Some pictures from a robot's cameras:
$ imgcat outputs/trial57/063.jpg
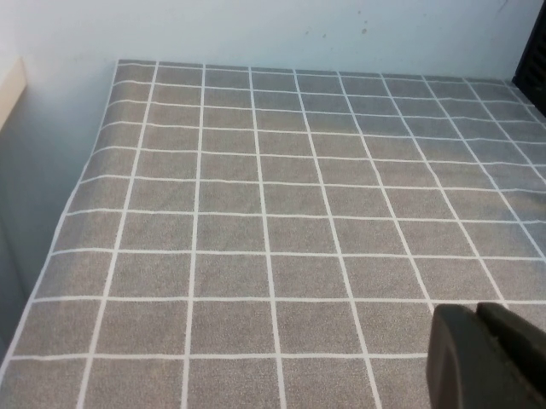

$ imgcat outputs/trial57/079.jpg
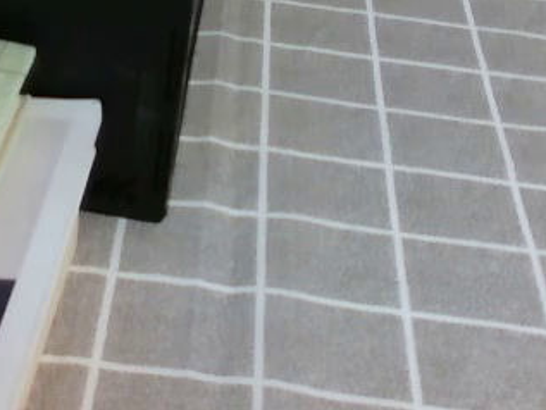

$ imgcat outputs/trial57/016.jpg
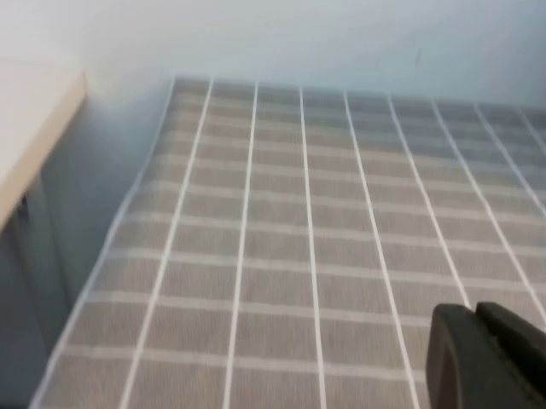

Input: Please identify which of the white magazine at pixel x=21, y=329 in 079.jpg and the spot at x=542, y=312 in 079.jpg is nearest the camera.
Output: The white magazine at pixel x=21, y=329 in 079.jpg
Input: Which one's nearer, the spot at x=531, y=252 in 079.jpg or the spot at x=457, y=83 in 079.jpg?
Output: The spot at x=531, y=252 in 079.jpg
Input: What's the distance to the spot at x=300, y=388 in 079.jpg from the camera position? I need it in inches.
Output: 12.5 inches
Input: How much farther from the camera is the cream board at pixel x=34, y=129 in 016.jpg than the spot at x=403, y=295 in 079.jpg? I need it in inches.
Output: 4.7 inches
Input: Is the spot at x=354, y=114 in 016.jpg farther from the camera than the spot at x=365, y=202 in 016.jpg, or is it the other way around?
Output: The spot at x=354, y=114 in 016.jpg
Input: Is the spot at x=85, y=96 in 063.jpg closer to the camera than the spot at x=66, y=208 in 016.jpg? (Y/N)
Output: Y
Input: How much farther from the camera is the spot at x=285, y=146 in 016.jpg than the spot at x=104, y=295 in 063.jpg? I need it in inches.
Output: 7.1 inches
